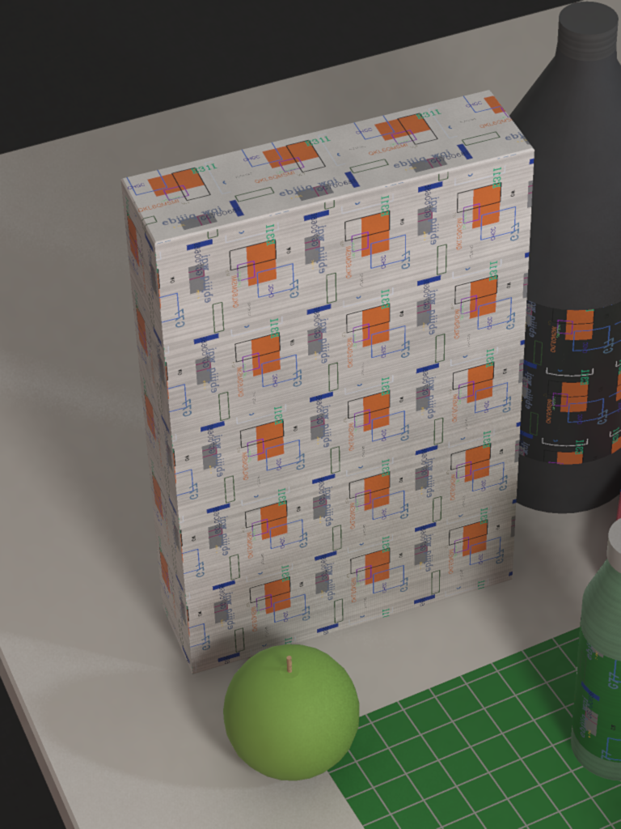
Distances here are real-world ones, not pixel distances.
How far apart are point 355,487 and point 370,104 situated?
1.659 ft

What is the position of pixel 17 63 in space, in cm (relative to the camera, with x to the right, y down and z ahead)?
(-34.6, -41.4, 277.4)

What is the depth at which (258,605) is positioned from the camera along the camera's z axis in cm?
126.5

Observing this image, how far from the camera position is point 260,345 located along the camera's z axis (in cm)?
114.1

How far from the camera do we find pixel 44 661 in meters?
1.292

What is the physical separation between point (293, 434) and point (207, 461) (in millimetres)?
46

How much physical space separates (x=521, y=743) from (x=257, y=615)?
0.515ft

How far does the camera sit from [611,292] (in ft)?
4.121

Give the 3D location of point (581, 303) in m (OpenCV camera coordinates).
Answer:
(0.145, -0.059, 1.257)

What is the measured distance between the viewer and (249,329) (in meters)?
1.132

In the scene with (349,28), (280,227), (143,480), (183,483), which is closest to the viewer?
(280,227)

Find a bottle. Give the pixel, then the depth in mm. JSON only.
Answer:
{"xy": [573, 271], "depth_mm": 1242}

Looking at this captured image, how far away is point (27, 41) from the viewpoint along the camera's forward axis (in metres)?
2.807

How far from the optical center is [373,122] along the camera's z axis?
1.141m

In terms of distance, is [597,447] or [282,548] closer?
[282,548]

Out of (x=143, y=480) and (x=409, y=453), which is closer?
(x=409, y=453)

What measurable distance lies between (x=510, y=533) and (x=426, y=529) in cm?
5.5

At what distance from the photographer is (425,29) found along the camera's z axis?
280.6 centimetres
